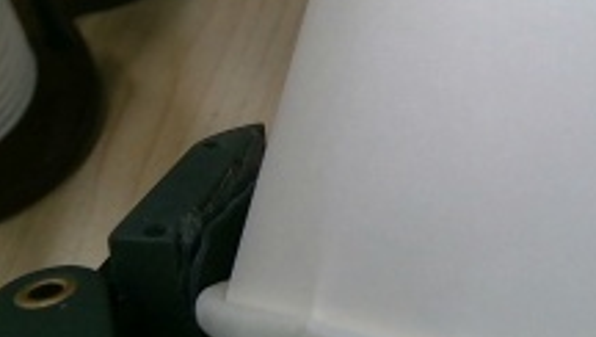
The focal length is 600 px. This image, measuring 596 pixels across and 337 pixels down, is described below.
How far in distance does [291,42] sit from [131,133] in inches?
2.94

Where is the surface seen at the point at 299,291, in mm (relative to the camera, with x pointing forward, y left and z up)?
(62, 0, -13)

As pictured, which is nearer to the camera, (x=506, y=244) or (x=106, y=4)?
(x=506, y=244)

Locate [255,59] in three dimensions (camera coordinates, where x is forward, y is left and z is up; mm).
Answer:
(251, 16, 45)

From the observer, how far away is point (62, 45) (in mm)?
231

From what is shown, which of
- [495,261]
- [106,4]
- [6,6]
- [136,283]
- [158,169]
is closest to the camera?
[495,261]

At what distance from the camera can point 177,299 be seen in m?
0.073

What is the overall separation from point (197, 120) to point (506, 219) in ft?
0.626

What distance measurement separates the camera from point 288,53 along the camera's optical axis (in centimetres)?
25.4

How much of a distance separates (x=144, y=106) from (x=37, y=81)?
35 mm

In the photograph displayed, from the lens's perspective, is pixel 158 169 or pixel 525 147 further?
pixel 158 169

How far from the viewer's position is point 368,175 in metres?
0.061

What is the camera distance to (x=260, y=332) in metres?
0.063

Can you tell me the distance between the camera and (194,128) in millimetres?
233

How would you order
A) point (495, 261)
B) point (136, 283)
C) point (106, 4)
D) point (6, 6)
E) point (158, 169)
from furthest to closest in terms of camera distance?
point (106, 4) → point (158, 169) → point (6, 6) → point (136, 283) → point (495, 261)

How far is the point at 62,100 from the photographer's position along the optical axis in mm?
223

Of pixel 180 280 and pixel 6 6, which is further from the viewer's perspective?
pixel 6 6

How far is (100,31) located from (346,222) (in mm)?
217

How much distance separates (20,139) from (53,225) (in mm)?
30

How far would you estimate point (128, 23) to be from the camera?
0.256m

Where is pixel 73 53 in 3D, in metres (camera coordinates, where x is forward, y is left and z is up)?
(0.232, 0.079, 0.041)

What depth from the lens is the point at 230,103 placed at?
0.786ft
